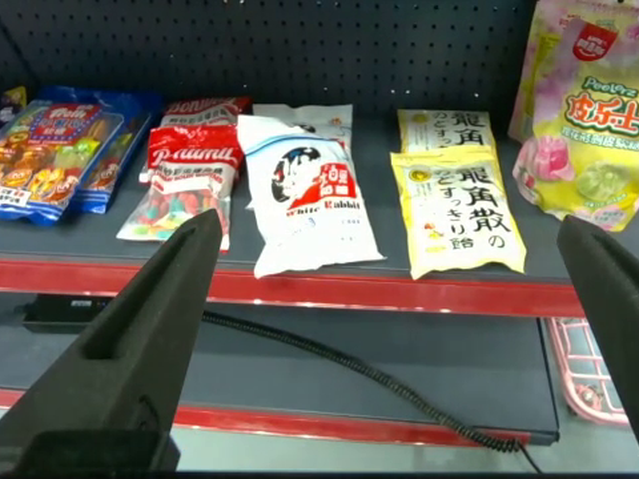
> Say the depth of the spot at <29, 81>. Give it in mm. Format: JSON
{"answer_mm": 680}
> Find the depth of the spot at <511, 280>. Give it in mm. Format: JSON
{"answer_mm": 437}
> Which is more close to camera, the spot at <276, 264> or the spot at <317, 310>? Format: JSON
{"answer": "spot at <276, 264>"}
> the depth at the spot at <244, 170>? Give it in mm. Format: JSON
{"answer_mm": 552}
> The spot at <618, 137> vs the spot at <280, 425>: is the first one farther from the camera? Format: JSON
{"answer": false}
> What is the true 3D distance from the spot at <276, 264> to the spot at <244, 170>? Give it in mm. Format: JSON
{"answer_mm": 163}
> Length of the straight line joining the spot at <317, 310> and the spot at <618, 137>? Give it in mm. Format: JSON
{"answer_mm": 565}
